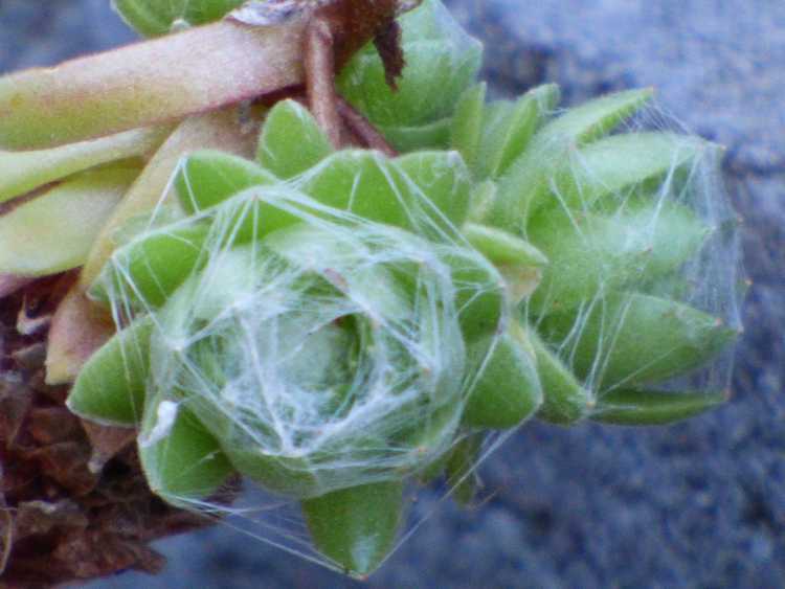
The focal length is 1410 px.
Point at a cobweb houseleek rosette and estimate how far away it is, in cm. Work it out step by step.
Location: (299, 327)
Opposite edges: (140, 436), (467, 194)
Size in pixels = √((467 − 140)² + (436 − 194)²) = 407 px
Physical size ≈ 1.3 cm
Distance from the camera = focal length × physical size ÷ size in pixels = 1410 × 1.3 ÷ 407 = 4.5 cm
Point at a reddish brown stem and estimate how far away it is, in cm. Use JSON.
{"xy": [321, 78], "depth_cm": 5.3}
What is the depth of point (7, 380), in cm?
5.3
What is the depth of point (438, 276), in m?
0.04
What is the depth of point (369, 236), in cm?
4.6
